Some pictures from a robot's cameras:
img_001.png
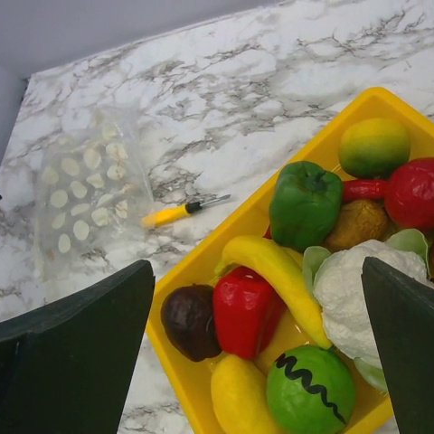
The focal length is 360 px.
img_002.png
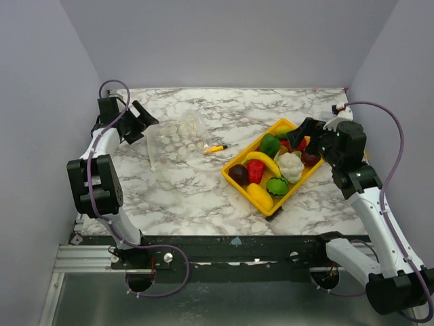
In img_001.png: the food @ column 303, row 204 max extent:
9.1 centimeters.
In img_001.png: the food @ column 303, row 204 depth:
33.1 centimeters.
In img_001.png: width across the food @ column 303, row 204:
6.4 centimeters.
